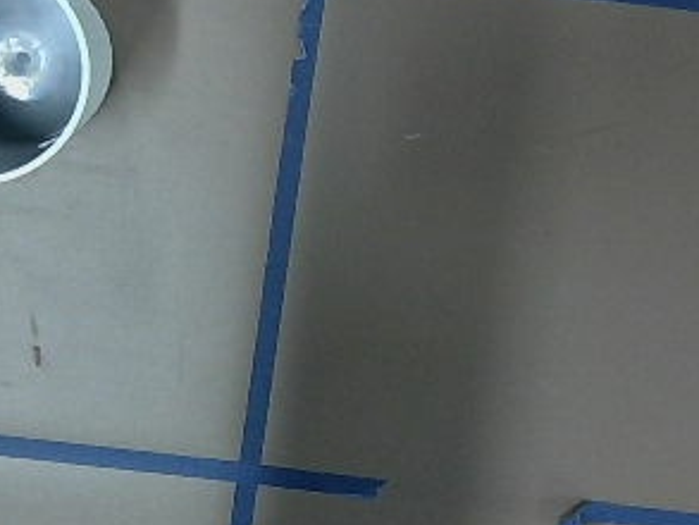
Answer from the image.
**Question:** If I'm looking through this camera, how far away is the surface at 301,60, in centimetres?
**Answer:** roughly 47.7 centimetres

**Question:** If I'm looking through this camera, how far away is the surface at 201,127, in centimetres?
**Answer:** roughly 48.0 centimetres

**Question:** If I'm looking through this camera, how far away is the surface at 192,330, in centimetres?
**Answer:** roughly 50.1 centimetres

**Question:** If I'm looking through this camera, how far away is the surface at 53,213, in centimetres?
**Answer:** roughly 48.3 centimetres

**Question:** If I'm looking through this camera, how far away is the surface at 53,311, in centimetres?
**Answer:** roughly 49.4 centimetres

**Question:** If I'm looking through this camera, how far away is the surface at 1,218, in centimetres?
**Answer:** roughly 48.2 centimetres

